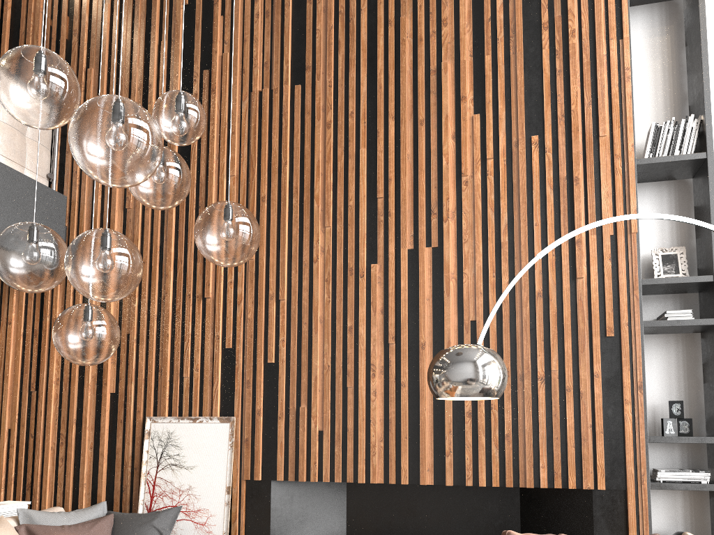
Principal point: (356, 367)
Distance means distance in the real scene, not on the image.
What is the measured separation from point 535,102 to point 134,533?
391 cm

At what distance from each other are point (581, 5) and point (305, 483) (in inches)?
150

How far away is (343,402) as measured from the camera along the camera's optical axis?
4.25 metres

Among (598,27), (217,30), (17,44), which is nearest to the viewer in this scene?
(598,27)

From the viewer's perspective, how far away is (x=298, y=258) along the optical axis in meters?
4.44

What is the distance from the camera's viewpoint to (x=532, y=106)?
13.5 ft

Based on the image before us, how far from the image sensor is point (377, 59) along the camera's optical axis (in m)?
4.41

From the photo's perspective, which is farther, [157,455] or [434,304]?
[157,455]

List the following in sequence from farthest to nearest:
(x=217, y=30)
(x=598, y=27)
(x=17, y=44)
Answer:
1. (x=17, y=44)
2. (x=217, y=30)
3. (x=598, y=27)

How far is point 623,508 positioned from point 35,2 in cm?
617

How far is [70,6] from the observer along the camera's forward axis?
5.20 meters

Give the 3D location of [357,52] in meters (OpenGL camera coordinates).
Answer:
(0.00, 2.31, -4.49)

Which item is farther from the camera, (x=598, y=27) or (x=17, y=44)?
(x=17, y=44)

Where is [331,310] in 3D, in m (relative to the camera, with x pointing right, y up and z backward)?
(-0.18, 0.40, -4.34)

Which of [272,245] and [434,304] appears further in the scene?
[272,245]

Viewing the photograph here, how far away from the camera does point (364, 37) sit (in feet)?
14.7

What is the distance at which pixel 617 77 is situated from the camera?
3985 mm

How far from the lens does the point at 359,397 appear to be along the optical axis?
165 inches

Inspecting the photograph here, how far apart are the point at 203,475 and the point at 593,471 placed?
263 cm

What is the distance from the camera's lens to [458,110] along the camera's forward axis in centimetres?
425

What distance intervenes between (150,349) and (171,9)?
9.12 feet

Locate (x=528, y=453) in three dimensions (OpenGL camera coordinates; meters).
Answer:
(1.09, -0.55, -3.88)

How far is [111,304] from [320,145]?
202 cm
